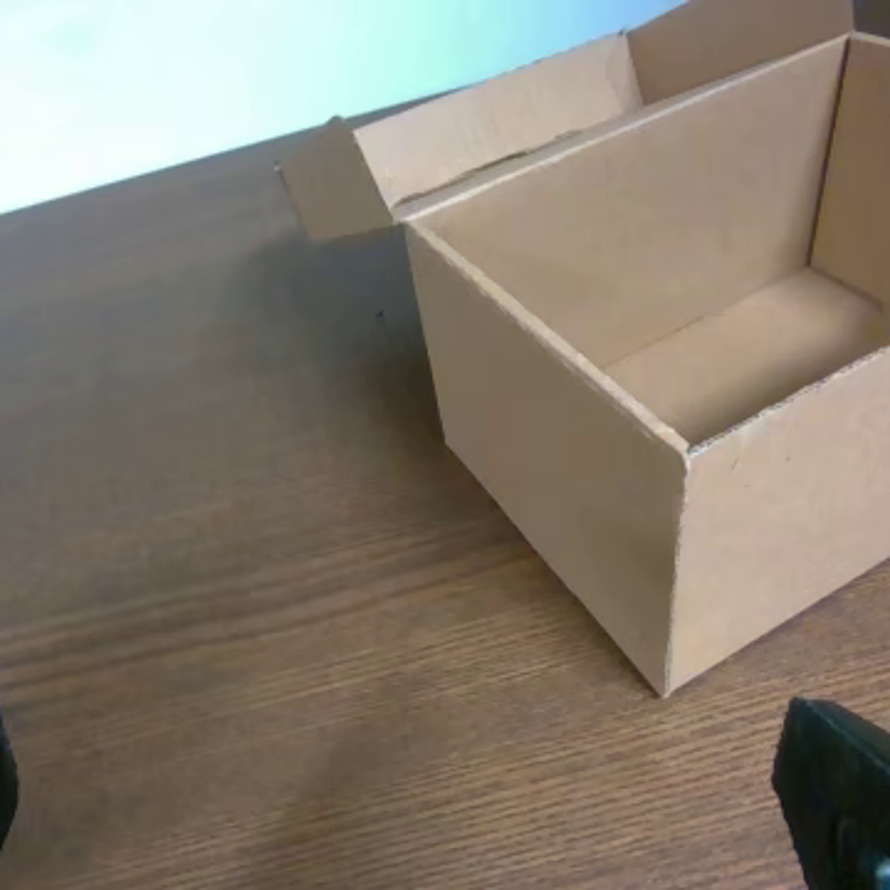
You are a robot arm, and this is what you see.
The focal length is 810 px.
(1) Can you tell me the distance from the gripper's fingers to the tan cardboard container at x=807, y=245? Use centimetres.
Solution: 34.4 cm
